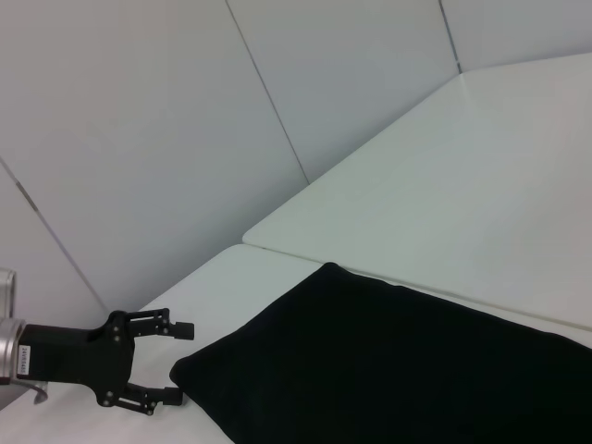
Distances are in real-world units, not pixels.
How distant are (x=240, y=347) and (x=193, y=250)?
1.118ft

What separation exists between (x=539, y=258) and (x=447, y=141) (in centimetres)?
36.8

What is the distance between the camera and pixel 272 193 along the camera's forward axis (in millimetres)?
958

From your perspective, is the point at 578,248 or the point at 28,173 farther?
the point at 28,173

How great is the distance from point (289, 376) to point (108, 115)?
19.01 inches

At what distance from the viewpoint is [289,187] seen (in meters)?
0.975

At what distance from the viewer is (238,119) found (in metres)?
0.899

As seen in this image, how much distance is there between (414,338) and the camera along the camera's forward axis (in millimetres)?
486

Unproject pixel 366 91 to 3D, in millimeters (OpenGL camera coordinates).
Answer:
(118, 239, -1015)

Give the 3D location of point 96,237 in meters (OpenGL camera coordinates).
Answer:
(-0.297, -0.020, -0.818)

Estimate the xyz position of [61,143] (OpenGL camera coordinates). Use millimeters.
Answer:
(-328, 109, -772)

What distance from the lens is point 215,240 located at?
0.916 m

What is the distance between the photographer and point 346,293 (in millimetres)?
592

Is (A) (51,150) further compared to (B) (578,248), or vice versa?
(A) (51,150)

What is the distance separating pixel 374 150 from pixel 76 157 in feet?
1.533

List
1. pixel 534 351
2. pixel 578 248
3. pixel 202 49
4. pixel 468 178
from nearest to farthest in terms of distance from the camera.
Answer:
pixel 534 351
pixel 578 248
pixel 468 178
pixel 202 49

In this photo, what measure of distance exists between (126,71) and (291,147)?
0.295 meters

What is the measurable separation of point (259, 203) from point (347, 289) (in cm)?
38.4

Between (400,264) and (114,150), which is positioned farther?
(114,150)

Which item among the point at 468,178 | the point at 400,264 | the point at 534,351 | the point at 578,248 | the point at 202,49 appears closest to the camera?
the point at 534,351

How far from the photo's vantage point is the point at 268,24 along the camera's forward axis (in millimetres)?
894

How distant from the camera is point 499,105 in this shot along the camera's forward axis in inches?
34.56

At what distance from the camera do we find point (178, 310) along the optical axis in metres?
0.743
